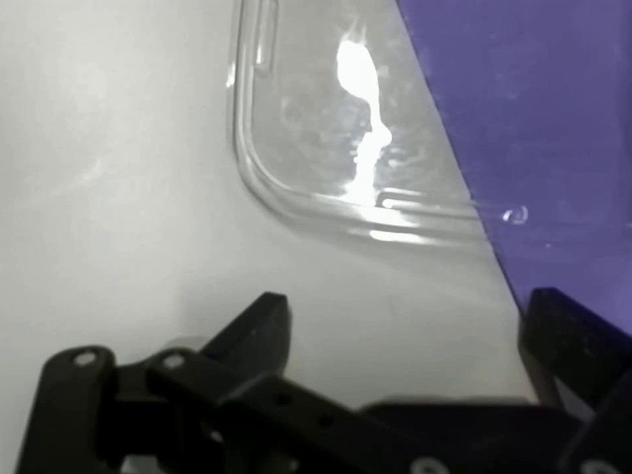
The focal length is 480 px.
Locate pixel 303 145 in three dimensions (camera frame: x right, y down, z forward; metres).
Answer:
(-0.004, -0.030, 0.157)

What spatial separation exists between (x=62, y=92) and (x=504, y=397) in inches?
6.71

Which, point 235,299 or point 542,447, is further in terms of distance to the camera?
point 235,299

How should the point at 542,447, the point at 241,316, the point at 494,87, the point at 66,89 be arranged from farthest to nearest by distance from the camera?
the point at 494,87
the point at 66,89
the point at 241,316
the point at 542,447

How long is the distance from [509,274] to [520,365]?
0.03 meters

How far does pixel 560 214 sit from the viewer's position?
16.8 cm

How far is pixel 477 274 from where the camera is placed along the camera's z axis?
0.16m

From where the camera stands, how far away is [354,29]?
16.4 cm

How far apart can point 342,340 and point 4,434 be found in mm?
101

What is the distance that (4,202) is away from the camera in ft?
0.47

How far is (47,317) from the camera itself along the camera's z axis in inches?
5.53

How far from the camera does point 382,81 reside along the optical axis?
0.16 metres

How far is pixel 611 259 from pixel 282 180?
11.8cm

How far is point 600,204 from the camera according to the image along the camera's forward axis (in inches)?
6.72

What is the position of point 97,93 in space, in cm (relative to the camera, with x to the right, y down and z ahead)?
(-6.8, -4.5, 14.9)

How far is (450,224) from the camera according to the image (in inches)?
6.37

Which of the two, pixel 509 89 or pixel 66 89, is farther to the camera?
pixel 509 89

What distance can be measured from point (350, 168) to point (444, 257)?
4.3cm

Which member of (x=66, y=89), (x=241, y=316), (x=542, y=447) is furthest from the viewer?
(x=66, y=89)

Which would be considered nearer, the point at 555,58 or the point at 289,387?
the point at 289,387

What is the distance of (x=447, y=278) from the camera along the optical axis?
16.0 centimetres

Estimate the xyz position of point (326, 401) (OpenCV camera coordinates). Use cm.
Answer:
(0.2, 3.0, 8.7)

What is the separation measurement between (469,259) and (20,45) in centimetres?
15.7
